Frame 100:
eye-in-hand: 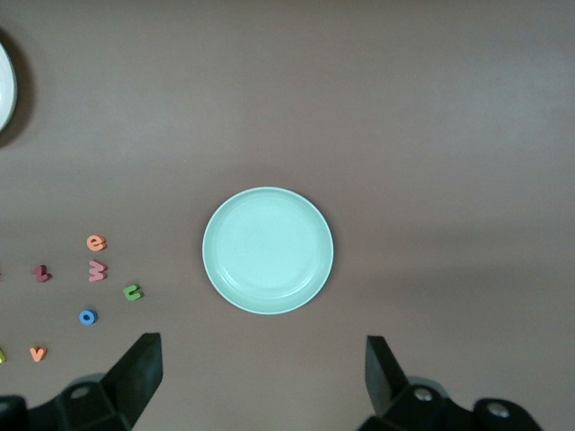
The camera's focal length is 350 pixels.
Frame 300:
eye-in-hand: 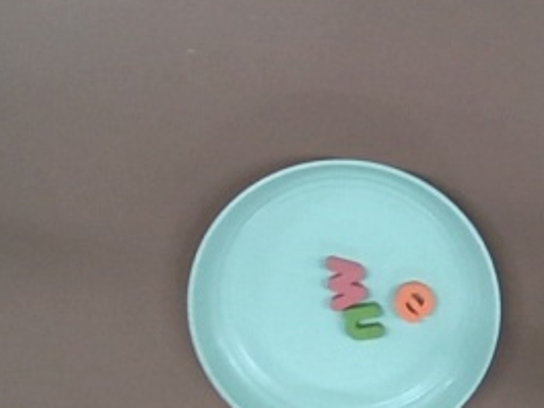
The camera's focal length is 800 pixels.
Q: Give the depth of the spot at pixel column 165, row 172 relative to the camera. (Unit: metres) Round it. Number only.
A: 0.53
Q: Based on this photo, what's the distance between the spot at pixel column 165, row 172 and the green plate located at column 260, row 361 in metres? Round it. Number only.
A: 0.14
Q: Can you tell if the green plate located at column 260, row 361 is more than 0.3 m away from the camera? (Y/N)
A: Y
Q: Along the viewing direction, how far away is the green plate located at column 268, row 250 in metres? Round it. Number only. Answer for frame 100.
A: 0.55
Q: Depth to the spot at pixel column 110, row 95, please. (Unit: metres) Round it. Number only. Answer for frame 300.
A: 0.53
